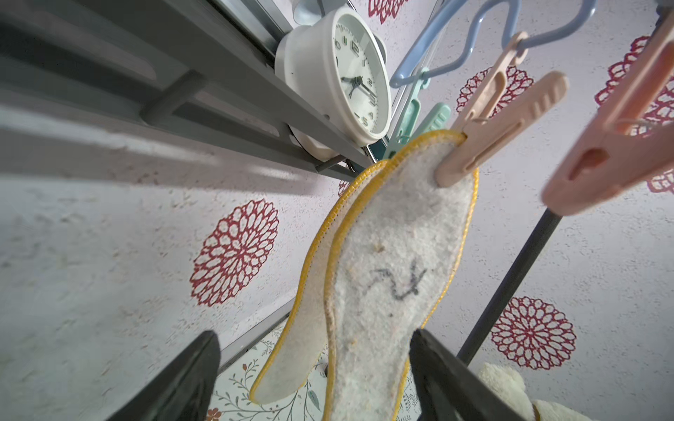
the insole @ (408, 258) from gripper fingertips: 6 cm
